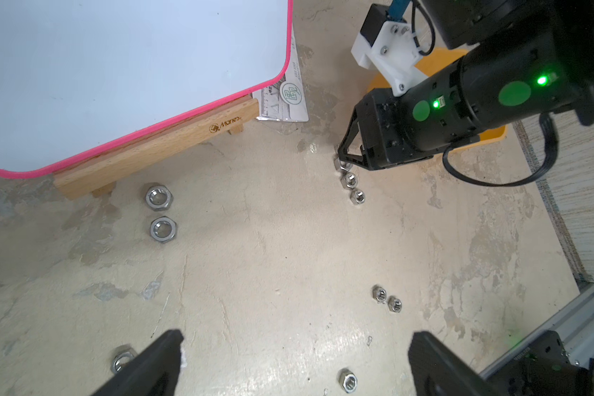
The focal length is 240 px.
<question>Based on the image, should the gripper go right or left to steer clear of the wooden stand at (94, 175)?</question>
<answer>Right</answer>
<question>If the fingertips moved straight toward the whiteboard at (84, 71) and could travel 4.5 inches, would they reach it? Reply YES or NO.</question>
<answer>NO</answer>
<question>With respect to the picture, does the whiteboard at (84, 71) head down or up to reach the wooden stand at (94, 175)?</question>
<answer>Down</answer>
<question>gripper goes 11 inches forward, fingertips short of the wooden stand at (94, 175)? Reply YES or NO.</question>
<answer>NO</answer>
